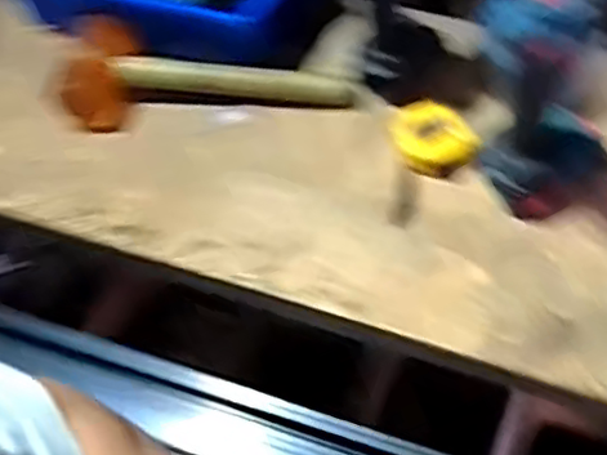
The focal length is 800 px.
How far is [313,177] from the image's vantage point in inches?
31.09

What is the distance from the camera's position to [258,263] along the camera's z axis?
0.75 m

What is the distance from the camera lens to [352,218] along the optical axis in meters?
0.75

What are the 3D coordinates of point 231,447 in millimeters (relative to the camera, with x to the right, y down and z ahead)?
(-52, 169, 645)

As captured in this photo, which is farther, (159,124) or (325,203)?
(159,124)

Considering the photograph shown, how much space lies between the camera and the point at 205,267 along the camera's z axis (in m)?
0.76

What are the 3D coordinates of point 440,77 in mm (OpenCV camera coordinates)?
(140, -154, 811)

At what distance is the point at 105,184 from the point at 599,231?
48.6 centimetres

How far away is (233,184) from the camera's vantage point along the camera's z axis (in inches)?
31.80

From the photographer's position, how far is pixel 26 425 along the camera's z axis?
0.39 metres

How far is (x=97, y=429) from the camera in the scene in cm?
41.2

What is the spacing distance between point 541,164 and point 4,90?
571 mm

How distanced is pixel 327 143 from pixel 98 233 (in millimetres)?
229

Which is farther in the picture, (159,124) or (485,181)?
(159,124)

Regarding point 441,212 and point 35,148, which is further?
point 35,148

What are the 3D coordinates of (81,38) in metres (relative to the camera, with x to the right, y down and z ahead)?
(-0.234, -0.208, 0.942)

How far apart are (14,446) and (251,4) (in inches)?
21.32

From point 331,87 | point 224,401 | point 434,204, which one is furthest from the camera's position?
point 331,87

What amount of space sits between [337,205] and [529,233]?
182 millimetres

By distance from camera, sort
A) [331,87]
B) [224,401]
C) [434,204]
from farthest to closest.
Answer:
[331,87] → [434,204] → [224,401]

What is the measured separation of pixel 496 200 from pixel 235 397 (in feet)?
0.94

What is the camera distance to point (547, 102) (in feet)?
2.25

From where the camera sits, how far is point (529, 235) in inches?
27.87
